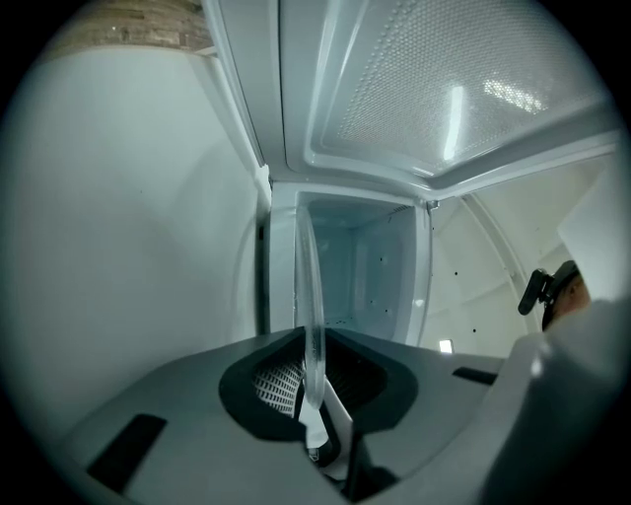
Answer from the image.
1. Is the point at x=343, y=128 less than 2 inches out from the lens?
No.
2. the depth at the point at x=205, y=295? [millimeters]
72 millimeters.
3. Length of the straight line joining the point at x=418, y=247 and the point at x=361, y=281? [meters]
0.231 meters.
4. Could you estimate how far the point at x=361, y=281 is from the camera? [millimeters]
402 millimeters.
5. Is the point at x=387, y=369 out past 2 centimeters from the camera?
Yes.
